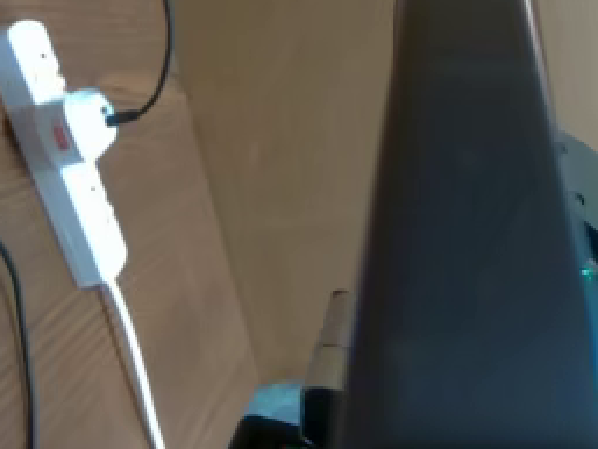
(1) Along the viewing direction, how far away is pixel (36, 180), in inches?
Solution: Approximately 23.4 in.
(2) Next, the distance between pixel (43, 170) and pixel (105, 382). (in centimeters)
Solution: Close to 17.8 cm.
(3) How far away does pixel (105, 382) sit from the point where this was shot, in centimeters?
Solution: I'd say 63.8 cm.
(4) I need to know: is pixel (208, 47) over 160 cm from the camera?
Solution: no
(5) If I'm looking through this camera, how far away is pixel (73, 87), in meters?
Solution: Around 0.683 m.
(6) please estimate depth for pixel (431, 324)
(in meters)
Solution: Pixel (431, 324) sits about 0.050 m away.
